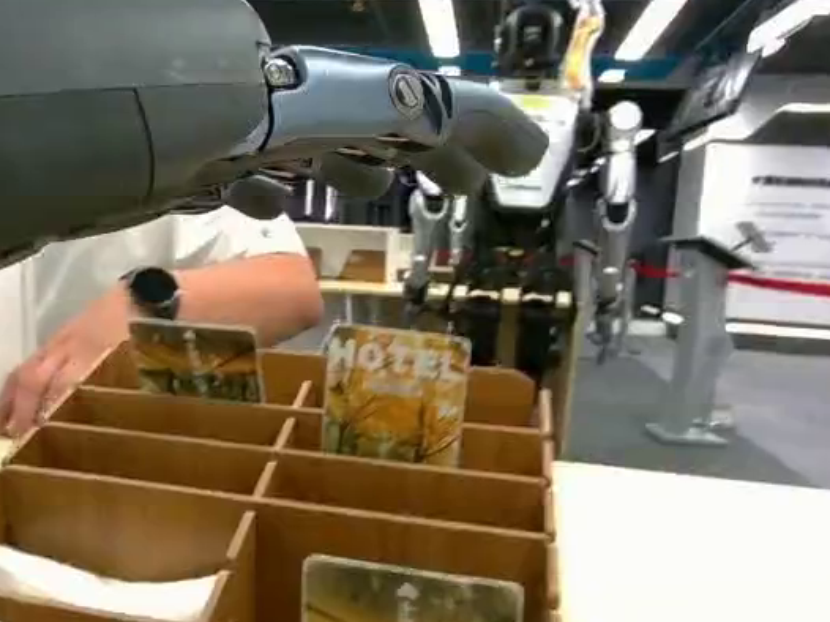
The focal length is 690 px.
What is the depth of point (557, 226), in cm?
220.0
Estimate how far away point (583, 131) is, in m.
2.085
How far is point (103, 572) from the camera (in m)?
0.246
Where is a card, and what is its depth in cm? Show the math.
Position in the image: (194, 359)
Edge pixels: (132, 353), (259, 365)
Span in the image = sqrt((259 - 132)**2 + (365 - 353)**2) = 128 px
Physical span ~ 5.2 cm
Distance from the camera = focal length * physical span / span in the image = 690 * 5.2 / 128 = 28.0 cm
